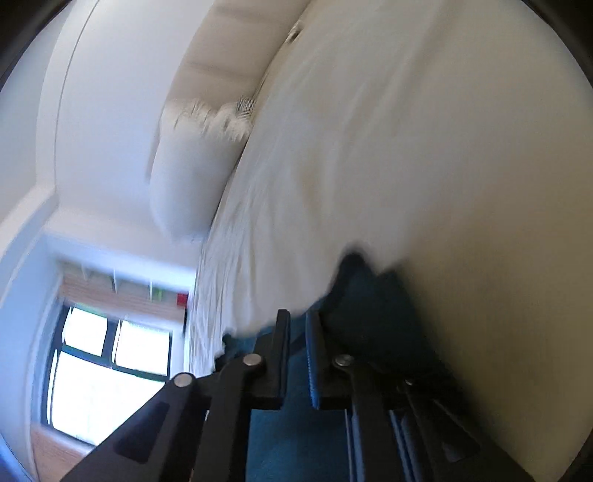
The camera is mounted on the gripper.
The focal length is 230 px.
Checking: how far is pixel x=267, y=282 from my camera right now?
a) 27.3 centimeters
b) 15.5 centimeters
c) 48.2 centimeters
a
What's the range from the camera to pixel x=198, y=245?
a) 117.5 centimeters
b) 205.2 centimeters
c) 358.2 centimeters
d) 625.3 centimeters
b
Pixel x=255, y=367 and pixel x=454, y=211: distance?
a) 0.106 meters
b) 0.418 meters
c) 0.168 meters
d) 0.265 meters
a
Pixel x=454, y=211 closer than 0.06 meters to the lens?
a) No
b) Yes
a
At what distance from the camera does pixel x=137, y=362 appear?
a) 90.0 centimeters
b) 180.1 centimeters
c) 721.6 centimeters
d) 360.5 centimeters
b
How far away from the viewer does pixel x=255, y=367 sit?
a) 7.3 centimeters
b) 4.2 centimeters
a
